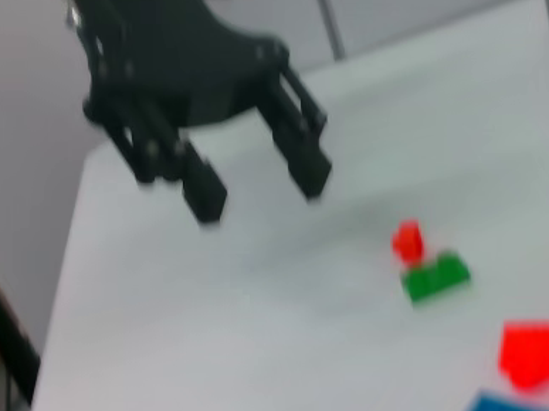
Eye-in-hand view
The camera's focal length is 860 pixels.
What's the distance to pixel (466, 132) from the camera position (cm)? 56.8 cm.
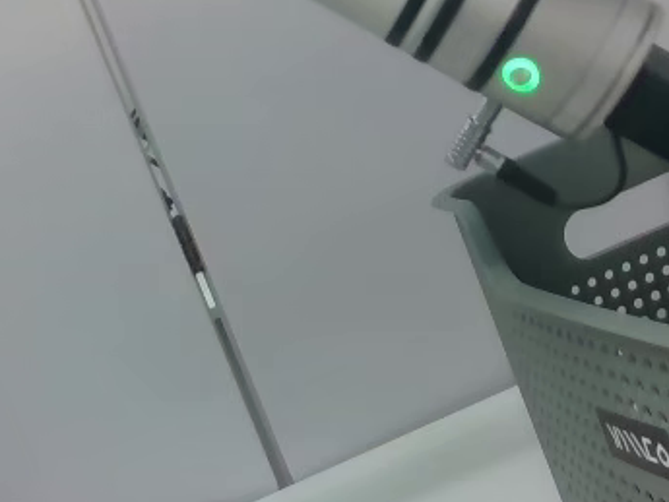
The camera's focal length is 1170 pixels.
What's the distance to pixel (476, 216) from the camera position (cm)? 53.0 cm.
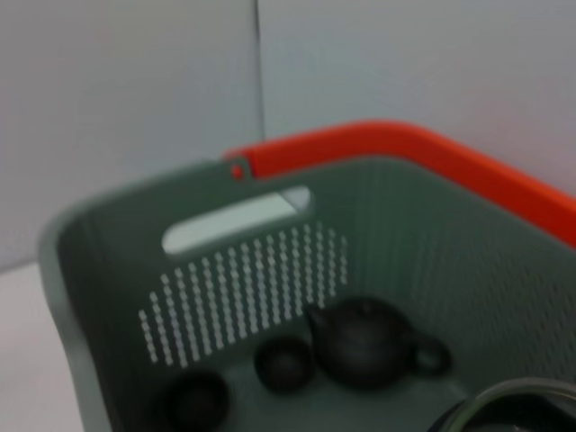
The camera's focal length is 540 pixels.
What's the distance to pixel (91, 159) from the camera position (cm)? 56.7 cm.
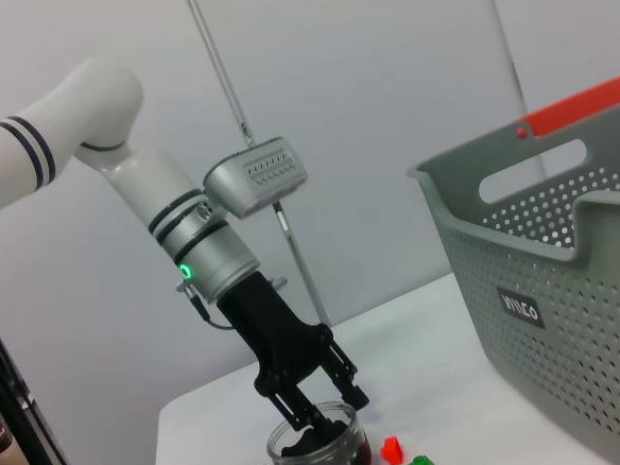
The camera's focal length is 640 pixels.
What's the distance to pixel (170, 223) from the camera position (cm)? 52.4 cm.
